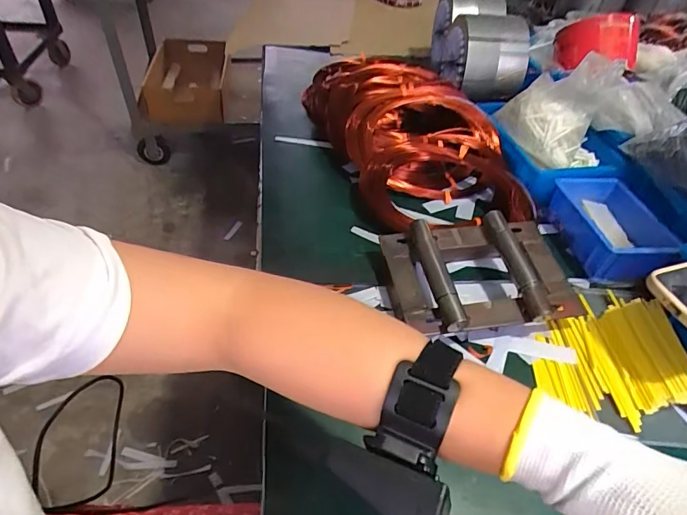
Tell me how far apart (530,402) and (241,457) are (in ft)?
3.312

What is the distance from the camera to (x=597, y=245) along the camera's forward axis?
535 mm

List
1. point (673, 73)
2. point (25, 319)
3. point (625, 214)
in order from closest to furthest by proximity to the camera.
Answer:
point (25, 319), point (625, 214), point (673, 73)

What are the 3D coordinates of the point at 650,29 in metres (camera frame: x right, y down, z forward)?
(0.656, -0.488, 0.968)

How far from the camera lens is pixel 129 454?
1078 mm

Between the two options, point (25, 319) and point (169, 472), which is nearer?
point (25, 319)

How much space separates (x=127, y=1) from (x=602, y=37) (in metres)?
2.355

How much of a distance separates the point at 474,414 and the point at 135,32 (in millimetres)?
2606

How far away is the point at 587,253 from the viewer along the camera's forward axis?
55.5 cm

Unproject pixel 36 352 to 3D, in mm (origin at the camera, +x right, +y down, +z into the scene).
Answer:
(-150, 46, 207)

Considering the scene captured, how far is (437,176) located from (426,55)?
47.5cm

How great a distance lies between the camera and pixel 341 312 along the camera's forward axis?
0.903 ft

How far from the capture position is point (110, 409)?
3.919 ft

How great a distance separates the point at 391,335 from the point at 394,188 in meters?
0.396

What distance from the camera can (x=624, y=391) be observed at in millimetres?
445

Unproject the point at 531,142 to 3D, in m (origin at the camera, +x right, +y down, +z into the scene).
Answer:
(0.277, -0.171, 0.662)

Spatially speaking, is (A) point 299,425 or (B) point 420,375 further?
(A) point 299,425

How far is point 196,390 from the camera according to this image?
4.038ft

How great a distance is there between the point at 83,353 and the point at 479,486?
1.079ft

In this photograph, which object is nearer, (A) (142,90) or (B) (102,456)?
(B) (102,456)

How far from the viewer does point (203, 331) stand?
266 mm

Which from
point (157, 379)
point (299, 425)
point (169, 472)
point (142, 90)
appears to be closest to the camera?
point (299, 425)

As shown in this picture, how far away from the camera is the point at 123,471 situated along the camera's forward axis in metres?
1.051
